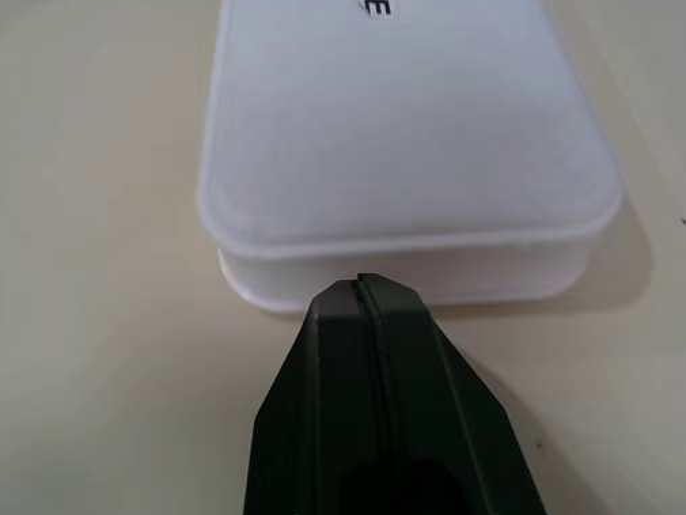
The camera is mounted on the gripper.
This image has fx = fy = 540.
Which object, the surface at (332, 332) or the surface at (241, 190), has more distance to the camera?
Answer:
surface at (241, 190)
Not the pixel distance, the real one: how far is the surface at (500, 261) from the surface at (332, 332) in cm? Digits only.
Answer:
3.8
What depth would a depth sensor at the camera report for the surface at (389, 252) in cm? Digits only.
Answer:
8.9
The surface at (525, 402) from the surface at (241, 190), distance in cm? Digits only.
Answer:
6.5
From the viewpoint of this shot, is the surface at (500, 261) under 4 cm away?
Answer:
Nope.
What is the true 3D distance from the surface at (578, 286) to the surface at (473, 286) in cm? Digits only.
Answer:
2.8
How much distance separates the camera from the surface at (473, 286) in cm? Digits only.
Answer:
10.1
